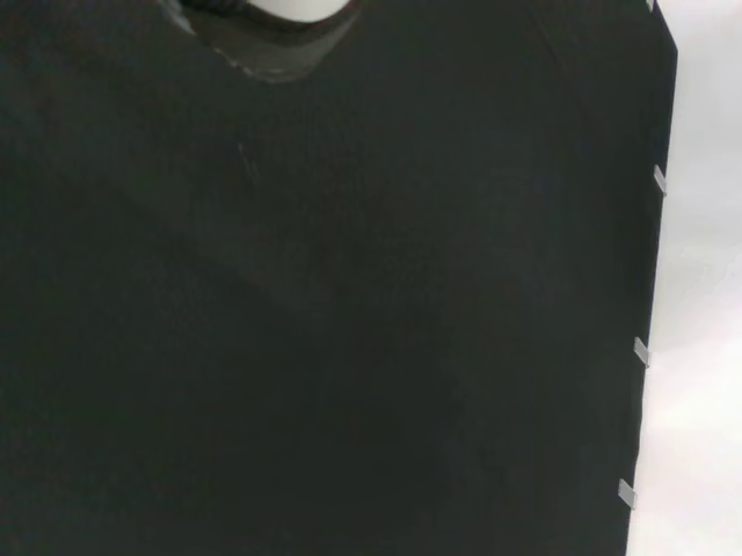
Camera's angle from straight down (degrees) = 51
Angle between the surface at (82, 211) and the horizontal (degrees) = 0
